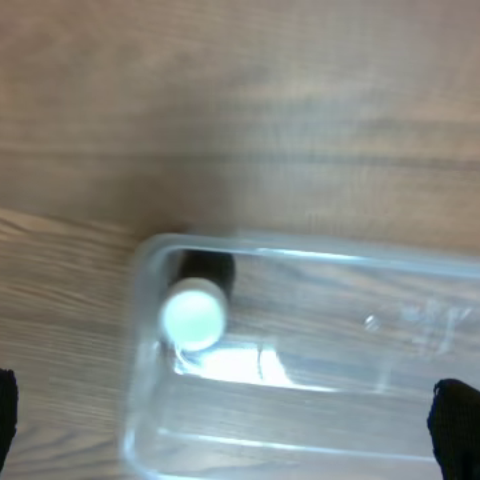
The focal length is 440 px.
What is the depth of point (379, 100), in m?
0.291
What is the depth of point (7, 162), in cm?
29.4
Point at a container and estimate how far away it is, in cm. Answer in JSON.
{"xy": [367, 320], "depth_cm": 31.7}
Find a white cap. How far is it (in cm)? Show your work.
Position in the image: (195, 304)
Edges: (194, 278), (194, 350)
Size in the image = 350 − 278 = 72 px
Physical size ≈ 3.3 cm
Depth = focal length × physical size / size in the image = 440 × 3.3 / 72 = 20.2 cm
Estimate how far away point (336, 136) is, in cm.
29.5
